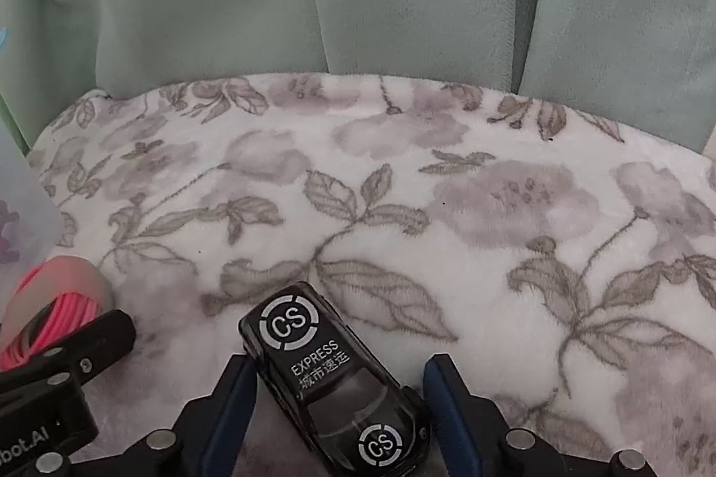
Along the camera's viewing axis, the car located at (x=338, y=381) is 10.0 cm out.
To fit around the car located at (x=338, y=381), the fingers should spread 2.9 cm.
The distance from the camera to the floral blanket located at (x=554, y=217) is 14.5 cm.
